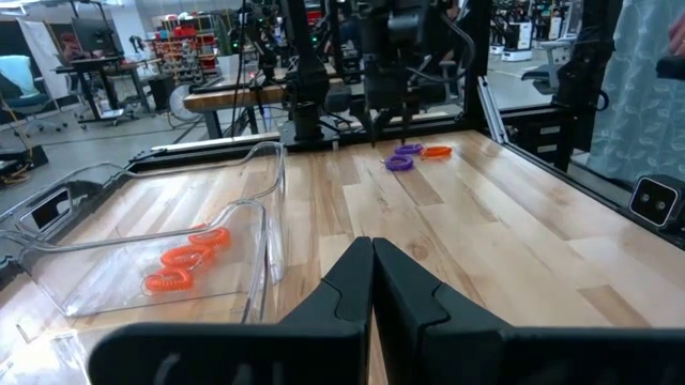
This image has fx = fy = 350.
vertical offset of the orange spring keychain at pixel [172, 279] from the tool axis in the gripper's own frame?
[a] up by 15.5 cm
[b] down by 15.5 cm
[b]
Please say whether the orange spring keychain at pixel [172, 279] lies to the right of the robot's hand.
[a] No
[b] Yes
[a]
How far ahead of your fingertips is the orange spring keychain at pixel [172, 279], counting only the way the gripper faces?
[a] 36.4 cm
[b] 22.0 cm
[b]
